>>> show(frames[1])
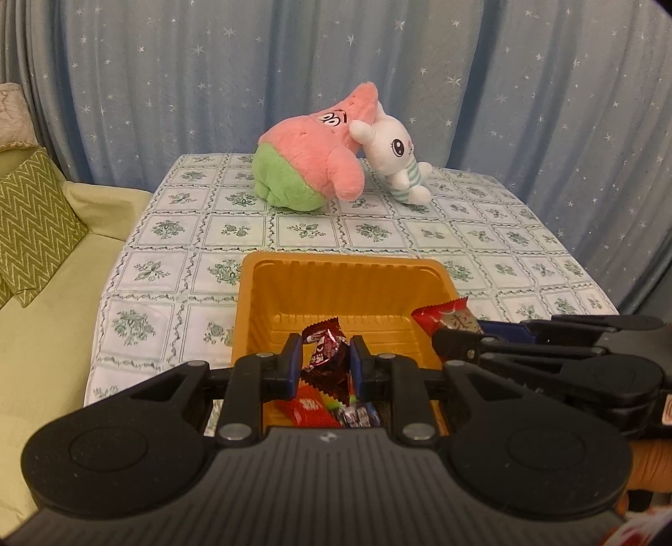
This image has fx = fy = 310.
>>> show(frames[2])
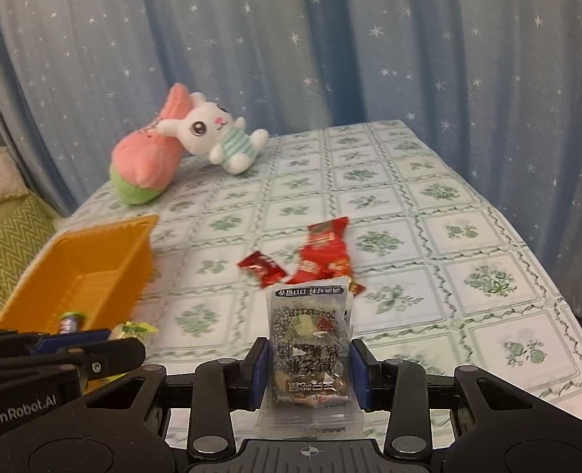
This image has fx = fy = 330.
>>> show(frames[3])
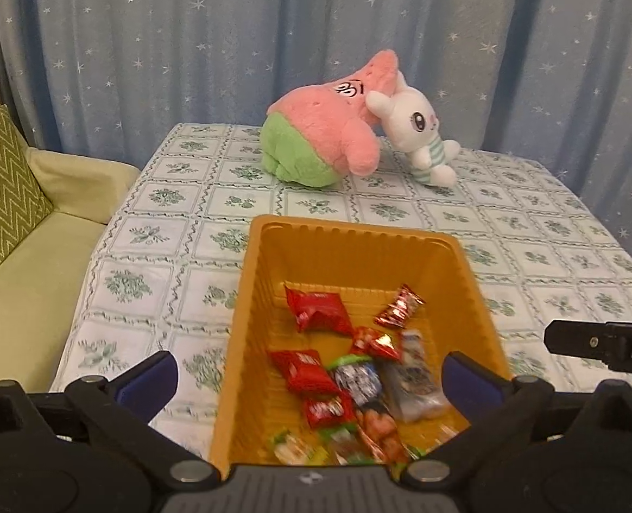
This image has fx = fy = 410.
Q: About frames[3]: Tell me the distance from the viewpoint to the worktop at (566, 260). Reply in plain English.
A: The worktop at (566, 260) sits about 503 mm away.
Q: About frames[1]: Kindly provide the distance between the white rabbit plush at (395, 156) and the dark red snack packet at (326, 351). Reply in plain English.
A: Roughly 392 mm.
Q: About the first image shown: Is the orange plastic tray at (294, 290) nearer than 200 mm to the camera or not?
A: No
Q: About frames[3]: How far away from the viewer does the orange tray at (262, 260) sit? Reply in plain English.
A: It's about 359 mm away.
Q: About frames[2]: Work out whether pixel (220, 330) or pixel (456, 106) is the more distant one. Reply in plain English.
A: Pixel (456, 106), it's more distant.
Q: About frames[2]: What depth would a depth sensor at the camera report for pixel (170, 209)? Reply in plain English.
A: About 556 mm.
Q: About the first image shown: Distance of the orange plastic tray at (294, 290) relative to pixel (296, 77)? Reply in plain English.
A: 646 mm or so.
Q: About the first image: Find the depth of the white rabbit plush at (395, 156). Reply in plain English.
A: About 454 mm from the camera.
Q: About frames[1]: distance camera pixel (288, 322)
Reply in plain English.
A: I'd say 320 mm.
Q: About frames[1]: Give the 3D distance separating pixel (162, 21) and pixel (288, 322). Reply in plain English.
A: My estimate is 833 mm.
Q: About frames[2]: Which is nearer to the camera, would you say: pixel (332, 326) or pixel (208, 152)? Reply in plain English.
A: I'd say pixel (332, 326).
